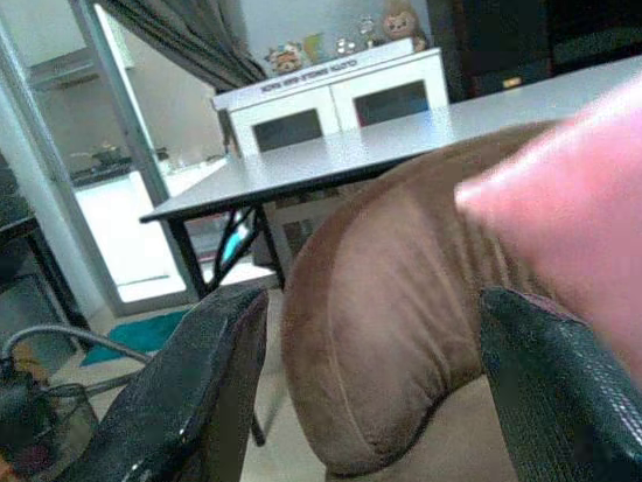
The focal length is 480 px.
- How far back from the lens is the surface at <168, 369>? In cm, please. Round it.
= 7
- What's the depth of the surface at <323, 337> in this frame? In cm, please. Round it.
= 63
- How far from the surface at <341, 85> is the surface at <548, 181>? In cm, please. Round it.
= 131
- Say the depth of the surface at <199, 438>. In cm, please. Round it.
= 6
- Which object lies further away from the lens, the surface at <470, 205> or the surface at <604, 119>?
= surface at <470, 205>
